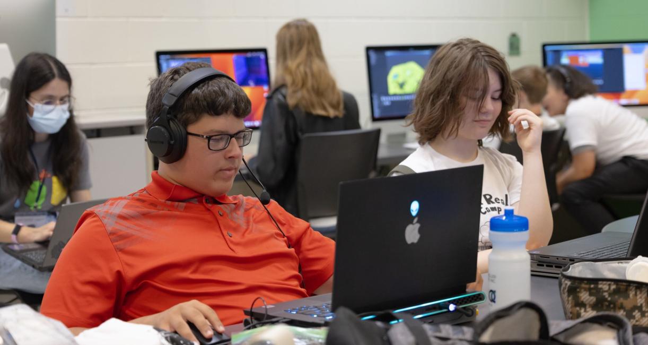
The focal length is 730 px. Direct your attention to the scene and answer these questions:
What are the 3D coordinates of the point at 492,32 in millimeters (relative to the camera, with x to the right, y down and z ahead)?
(1157, -957, 4977)

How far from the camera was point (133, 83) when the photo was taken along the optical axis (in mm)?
3738

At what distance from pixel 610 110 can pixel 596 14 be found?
5.25 feet

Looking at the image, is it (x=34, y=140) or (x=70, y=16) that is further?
(x=70, y=16)

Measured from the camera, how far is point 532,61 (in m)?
5.17

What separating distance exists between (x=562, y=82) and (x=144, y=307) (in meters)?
3.35

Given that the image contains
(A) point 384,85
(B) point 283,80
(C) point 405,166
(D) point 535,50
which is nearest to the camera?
(C) point 405,166

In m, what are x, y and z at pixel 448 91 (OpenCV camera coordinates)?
(0.31, -0.20, 1.81)

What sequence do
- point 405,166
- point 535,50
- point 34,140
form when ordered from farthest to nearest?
point 535,50 > point 34,140 > point 405,166

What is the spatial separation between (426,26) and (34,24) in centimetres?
269

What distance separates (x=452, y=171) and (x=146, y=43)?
2.92 meters

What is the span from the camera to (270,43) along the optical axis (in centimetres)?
411

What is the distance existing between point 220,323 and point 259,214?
1.43 ft

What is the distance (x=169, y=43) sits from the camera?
382cm

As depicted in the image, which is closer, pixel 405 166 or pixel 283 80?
pixel 405 166

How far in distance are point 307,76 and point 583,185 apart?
69.3 inches

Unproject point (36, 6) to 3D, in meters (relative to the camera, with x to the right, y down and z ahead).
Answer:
(-1.06, -0.61, 2.67)

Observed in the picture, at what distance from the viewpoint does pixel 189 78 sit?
56.0 inches

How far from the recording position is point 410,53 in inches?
163

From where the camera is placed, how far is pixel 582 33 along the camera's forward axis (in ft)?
17.7

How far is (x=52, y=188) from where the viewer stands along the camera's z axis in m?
2.54

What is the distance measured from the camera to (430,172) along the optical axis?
43.9 inches
